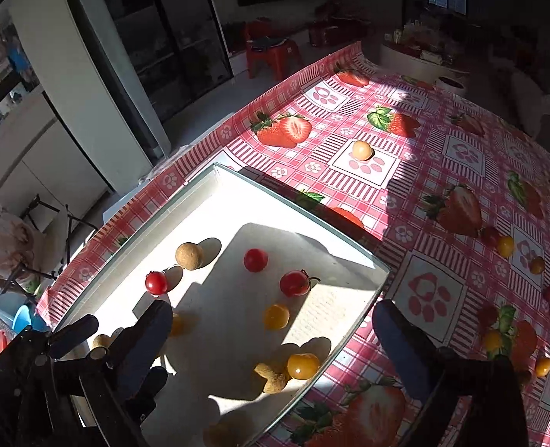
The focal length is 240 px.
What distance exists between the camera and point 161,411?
0.138m

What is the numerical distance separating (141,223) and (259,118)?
20.8 centimetres

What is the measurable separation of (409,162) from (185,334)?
314mm

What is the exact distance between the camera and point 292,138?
12.34 inches

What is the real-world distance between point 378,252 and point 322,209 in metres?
0.072

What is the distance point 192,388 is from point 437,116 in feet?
1.667

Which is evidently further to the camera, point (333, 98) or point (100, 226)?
point (100, 226)

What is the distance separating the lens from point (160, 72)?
1305mm

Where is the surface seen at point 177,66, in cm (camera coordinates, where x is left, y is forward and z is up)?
(71.1, 137.6, 117.1)

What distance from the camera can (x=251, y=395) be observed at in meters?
0.146

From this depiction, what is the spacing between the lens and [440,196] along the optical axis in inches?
8.90

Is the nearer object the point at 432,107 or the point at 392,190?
the point at 392,190

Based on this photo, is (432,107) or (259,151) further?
(432,107)

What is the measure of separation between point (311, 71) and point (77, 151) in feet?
4.122

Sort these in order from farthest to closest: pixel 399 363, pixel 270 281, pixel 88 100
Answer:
pixel 88 100
pixel 270 281
pixel 399 363

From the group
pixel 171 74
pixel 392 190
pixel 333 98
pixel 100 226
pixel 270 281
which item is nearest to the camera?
pixel 270 281

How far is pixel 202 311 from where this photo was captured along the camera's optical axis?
190 mm

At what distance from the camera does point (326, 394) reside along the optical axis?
5.58 inches

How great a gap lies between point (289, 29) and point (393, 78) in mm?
2481

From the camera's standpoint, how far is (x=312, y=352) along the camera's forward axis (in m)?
0.161

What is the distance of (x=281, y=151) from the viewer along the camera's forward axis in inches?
11.83

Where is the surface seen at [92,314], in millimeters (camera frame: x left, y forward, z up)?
(206, 196, -100)

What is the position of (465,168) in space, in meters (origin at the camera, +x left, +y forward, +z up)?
(-0.259, 0.242, 0.078)
